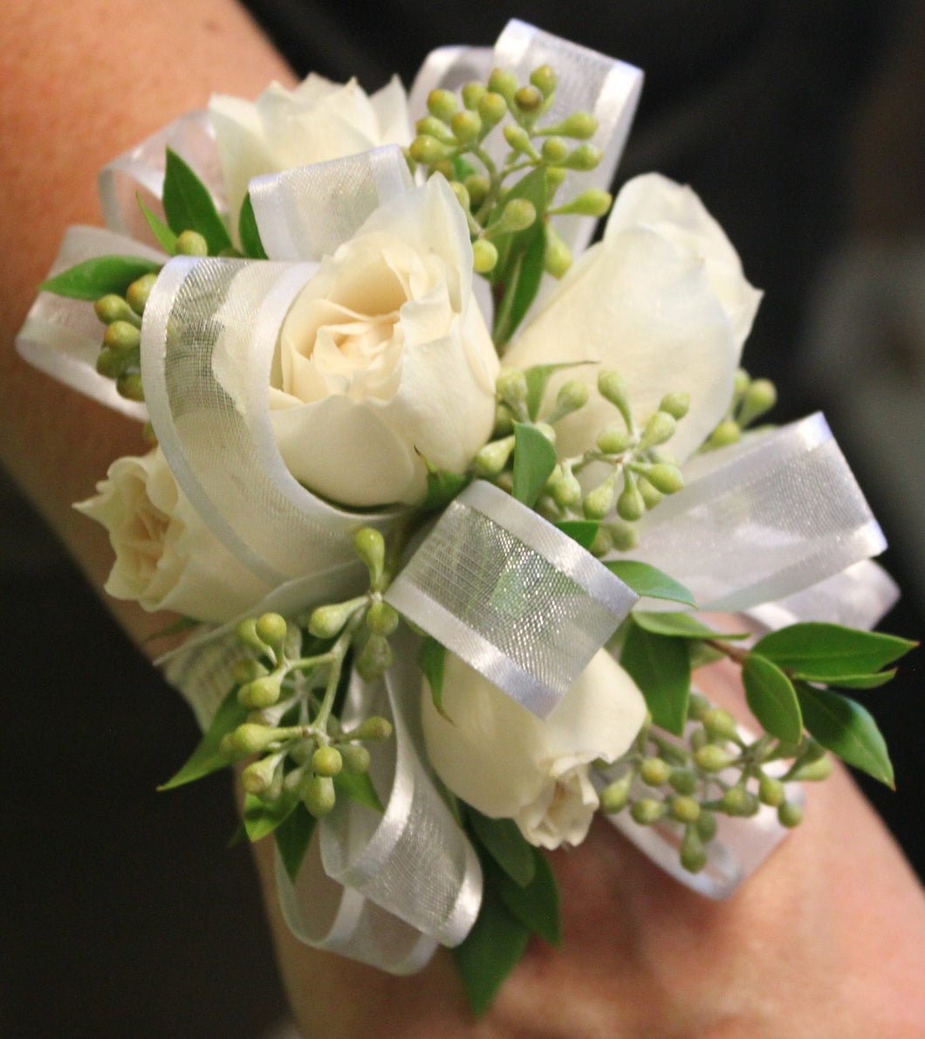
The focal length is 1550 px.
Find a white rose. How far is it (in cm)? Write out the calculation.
Position in the image: (385, 357)
Edge pixels: (348, 504), (435, 176)
Size in pixels = sqrt((435 - 348)**2 + (504 - 176)**2) = 339 px
Physical size ~ 3.9 cm
Distance = focal length * physical size / size in pixels = 1550 * 3.9 / 339 = 17.8 cm
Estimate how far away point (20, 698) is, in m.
0.245
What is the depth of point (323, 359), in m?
0.176
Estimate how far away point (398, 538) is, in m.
0.193
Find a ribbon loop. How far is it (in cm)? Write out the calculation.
Position in the image: (235, 413)
Edge pixels: (181, 257), (288, 578)
Size in pixels = sqrt((288 - 181)**2 + (578 - 257)**2) = 338 px
Physical size ~ 3.9 cm
Distance = focal length * physical size / size in pixels = 1550 * 3.9 / 338 = 17.9 cm
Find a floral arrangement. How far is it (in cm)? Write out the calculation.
Position in the image: (462, 495)
Edge pixels: (266, 94), (716, 895)
Size in pixels = sqrt((716 - 266)**2 + (895 - 94)**2) = 919 px
Physical size ~ 11.5 cm
Distance = focal length * physical size / size in pixels = 1550 * 11.5 / 919 = 19.4 cm
